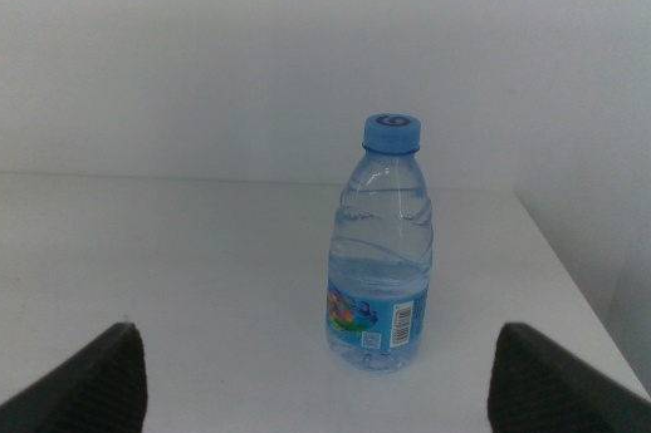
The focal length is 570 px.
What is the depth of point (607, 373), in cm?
39.3
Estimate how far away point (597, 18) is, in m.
0.547
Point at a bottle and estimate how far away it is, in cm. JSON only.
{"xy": [380, 252], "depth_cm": 34.3}
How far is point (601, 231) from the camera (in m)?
0.653
